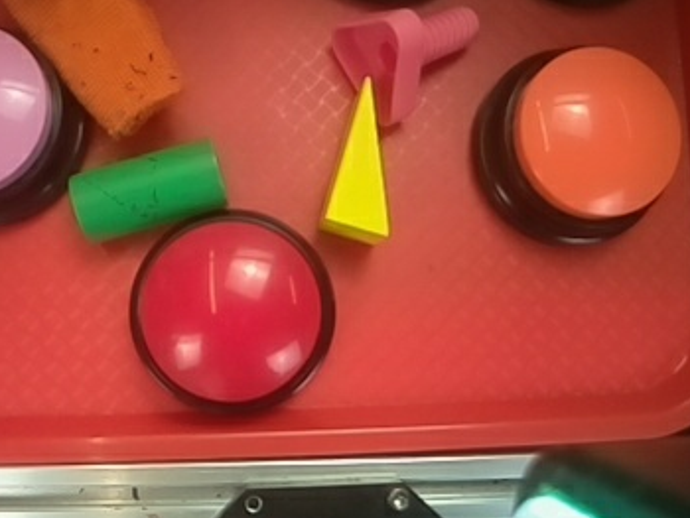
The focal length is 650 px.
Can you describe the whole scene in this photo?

A red tray holds several round dome-shaped buttons with black bases, along with a green cylinder, a yellow wedge, a pink plastic screw and a piece of orange fabric. Below the tray's edge there is a silver metal strip with a black bracket, and a dark object with a greenish glow is in the bottom right corner.

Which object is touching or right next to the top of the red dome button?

The green cylinder is right next to the top of the red button.

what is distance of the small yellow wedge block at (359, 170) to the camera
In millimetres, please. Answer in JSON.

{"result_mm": 264}

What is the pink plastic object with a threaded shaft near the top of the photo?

A toy screw or bolt

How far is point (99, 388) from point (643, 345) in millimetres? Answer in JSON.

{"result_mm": 244}

